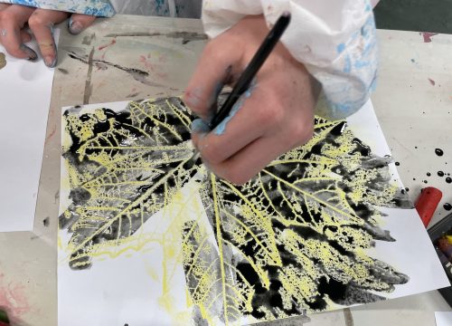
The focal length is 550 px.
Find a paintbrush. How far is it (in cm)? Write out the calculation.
Position in the image: (247, 77)
Endpoints: (185, 167), (288, 14)
Size in pixels = √((288 - 185)² + (167 - 14)²) = 184 px
Actual size ≈ 12.5 cm
Depth = focal length · actual size / size in pixels = 550 · 12.5 / 184 = 37.4 cm
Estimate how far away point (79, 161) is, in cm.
54.3
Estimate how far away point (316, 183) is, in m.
0.545
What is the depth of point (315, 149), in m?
0.565
